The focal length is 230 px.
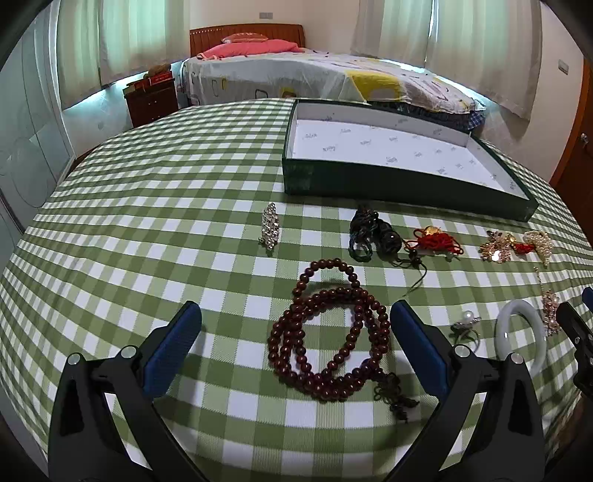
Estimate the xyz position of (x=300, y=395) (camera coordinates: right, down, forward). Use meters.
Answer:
(0.002, 0.077, 0.094)

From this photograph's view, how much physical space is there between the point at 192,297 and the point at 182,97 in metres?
2.440

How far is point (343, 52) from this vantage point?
5.734 ft

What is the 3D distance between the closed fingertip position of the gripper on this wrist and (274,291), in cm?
1.4

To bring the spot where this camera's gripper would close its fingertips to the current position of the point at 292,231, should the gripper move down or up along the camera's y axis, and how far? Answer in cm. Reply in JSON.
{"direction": "up", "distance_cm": 4.0}

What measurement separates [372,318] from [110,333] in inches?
6.61

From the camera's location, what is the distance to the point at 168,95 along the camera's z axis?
1.445 meters

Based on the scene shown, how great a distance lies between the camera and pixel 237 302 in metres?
0.128

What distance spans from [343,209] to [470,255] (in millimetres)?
122

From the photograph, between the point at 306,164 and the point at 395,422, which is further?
the point at 306,164

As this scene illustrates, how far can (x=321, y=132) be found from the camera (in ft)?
0.951

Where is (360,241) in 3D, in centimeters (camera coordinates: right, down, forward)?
(4.5, 0.2, 15.7)

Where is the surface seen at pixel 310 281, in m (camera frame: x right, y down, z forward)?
(0.008, 0.026, 0.140)

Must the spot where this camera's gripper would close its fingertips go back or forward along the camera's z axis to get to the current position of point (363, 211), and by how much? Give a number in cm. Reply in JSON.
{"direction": "forward", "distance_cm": 3.6}

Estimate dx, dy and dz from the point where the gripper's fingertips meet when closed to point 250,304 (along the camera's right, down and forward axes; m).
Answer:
(-0.027, 0.003, -0.003)

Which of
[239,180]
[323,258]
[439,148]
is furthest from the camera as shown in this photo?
[439,148]

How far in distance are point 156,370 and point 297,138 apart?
283 mm

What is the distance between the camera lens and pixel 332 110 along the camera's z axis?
31.5 centimetres

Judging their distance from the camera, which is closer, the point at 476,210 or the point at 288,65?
the point at 476,210

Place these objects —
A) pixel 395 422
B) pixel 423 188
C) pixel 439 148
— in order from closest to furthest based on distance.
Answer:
pixel 395 422, pixel 423 188, pixel 439 148

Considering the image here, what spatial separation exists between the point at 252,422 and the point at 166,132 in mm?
419

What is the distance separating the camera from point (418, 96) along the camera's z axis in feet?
1.991

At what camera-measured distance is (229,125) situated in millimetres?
318

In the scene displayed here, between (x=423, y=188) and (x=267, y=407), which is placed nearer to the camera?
(x=267, y=407)

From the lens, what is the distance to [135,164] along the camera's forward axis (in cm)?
24.8

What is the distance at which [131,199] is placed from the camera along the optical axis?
0.637 ft

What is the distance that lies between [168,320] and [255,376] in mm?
63
